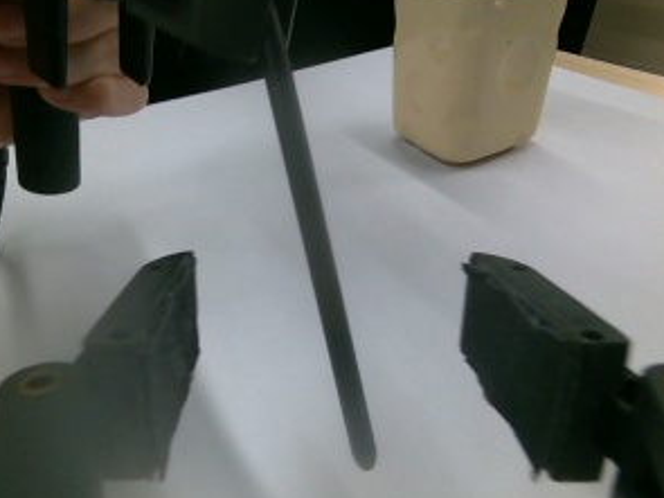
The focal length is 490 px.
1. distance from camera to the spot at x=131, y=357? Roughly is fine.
66 mm.
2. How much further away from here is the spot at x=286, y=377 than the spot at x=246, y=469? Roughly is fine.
33 mm.
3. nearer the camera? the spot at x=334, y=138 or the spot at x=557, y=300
The spot at x=557, y=300.
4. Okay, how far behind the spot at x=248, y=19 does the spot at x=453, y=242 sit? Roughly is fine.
187 mm.
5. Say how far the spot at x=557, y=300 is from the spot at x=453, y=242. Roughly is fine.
192 mm.
